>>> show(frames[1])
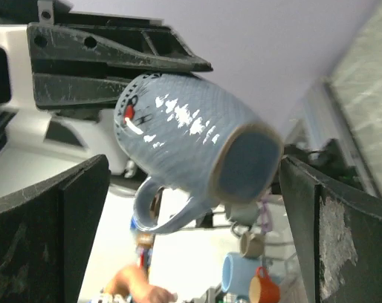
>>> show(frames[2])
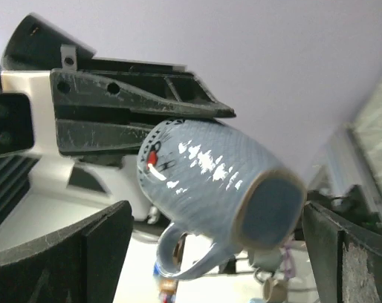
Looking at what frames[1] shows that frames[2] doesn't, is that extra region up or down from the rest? down
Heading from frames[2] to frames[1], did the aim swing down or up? down
